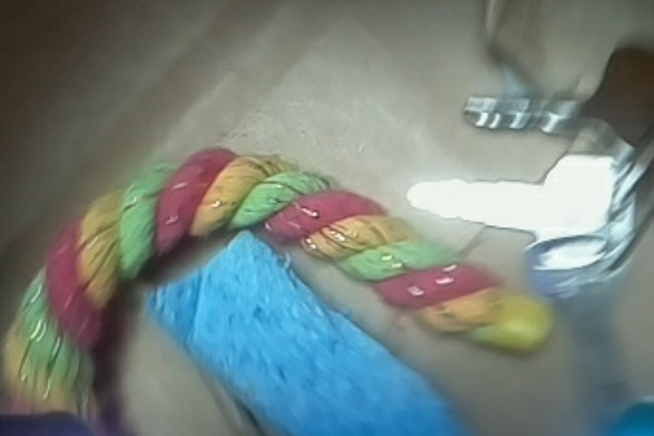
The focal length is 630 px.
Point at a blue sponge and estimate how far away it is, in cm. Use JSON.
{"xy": [364, 417], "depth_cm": 12.4}
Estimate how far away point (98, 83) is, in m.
0.14
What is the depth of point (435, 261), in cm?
13.9
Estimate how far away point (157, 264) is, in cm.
14.0
